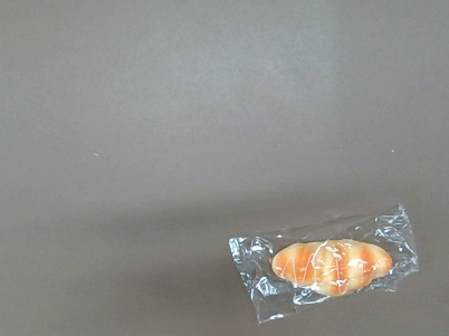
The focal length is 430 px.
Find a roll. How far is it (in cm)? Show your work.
Position in the image: (328, 266)
Edges: (273, 273), (392, 263)
Size in pixels = sqrt((392 - 273)^2 + (273 - 263)^2) = 119 px
Actual size: about 13.1 cm
Distance = focal length * actual size / size in pixels = 430 * 13.1 / 119 = 47.3 cm
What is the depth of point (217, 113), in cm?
48.3
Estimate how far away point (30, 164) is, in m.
0.50
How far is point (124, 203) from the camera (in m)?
0.50
